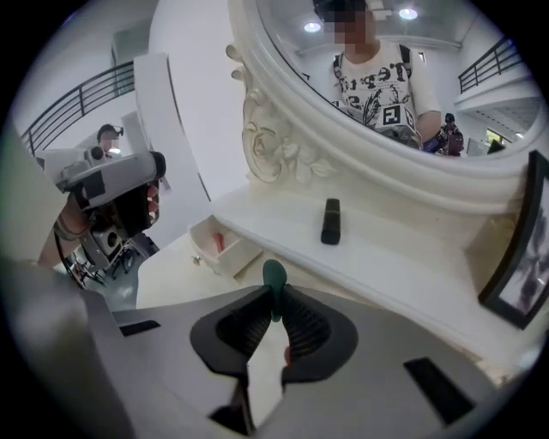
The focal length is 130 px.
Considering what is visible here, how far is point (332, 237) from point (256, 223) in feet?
0.375

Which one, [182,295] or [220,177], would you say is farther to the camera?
[220,177]

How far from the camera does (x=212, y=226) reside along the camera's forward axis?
29.9 cm

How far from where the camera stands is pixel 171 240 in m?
0.932

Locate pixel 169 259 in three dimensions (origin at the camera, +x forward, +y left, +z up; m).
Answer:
(0.296, 0.303, -0.110)

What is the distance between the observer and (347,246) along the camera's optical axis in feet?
0.441

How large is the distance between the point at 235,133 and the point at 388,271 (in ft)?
1.611

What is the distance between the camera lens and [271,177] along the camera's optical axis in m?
0.280

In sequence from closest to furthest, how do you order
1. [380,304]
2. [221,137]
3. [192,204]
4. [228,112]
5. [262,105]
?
[380,304]
[262,105]
[228,112]
[221,137]
[192,204]

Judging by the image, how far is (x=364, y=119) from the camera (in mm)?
117

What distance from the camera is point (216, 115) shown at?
383 mm

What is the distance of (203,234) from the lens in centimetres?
28.7

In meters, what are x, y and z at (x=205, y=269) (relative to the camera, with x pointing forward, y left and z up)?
(0.255, 0.158, -0.109)

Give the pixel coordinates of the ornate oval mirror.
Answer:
[385,87]

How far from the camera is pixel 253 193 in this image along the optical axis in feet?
0.989

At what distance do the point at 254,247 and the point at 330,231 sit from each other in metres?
0.149

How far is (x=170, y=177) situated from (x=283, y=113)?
105.4 centimetres
